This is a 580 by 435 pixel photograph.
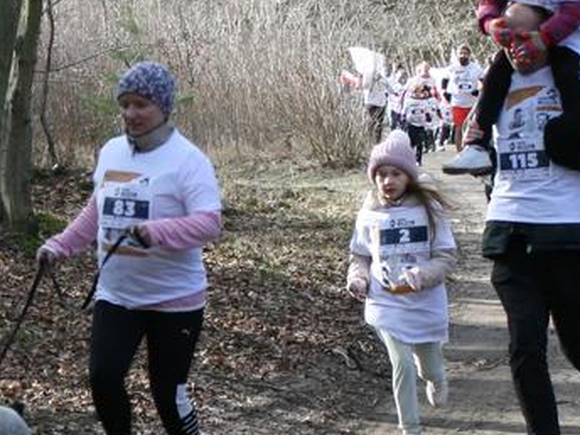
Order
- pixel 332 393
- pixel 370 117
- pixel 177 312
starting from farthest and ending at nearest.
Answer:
pixel 370 117 → pixel 332 393 → pixel 177 312

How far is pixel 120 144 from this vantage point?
6.06 metres

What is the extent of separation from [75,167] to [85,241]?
1575 cm

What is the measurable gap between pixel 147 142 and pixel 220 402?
9.67 feet

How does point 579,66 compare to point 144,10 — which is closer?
point 579,66

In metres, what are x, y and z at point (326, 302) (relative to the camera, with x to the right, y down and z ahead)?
(0.31, 0.73, 11.98)

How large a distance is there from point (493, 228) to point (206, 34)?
21144mm

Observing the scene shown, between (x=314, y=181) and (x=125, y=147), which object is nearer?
(x=125, y=147)

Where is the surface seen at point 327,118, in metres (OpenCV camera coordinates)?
(0.70, -1.82, 25.65)

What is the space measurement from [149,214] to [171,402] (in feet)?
2.71

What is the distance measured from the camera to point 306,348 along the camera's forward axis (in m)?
10.0

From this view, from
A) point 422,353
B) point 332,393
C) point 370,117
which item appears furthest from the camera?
point 370,117

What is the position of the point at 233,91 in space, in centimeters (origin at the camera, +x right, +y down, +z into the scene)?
(-109, -244, 2703)

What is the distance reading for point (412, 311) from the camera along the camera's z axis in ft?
23.4

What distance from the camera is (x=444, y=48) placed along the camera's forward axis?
3815 centimetres

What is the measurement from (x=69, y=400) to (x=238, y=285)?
431 centimetres

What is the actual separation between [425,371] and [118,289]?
211 cm

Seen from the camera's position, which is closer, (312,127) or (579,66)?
(579,66)

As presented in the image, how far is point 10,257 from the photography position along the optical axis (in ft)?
40.6

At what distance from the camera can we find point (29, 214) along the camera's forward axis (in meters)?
13.2

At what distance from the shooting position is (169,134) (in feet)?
19.5

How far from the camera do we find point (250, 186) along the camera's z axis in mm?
22174

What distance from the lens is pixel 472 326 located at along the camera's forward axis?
11006mm
